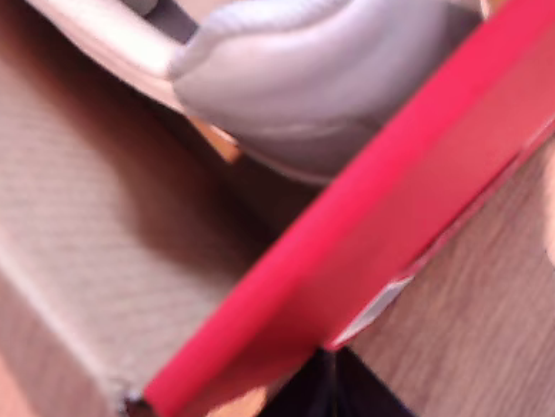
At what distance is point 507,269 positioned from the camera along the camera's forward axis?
17.2 cm

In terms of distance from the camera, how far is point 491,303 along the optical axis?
0.567 feet

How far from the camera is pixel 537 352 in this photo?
16.8cm

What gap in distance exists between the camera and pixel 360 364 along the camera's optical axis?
0.394 feet

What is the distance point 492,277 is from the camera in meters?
0.173

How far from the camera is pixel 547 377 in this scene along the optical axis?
167 millimetres

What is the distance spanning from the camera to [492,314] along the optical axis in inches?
6.80

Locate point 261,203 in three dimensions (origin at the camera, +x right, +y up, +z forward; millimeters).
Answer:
(-5, 1, 189)

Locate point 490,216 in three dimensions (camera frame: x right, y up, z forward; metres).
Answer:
(0.058, -0.002, 0.174)

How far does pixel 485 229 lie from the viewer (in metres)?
0.174

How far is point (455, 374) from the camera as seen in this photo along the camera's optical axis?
0.175 meters

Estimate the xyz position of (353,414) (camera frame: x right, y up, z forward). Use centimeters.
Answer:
(1.2, -3.3, 10.0)
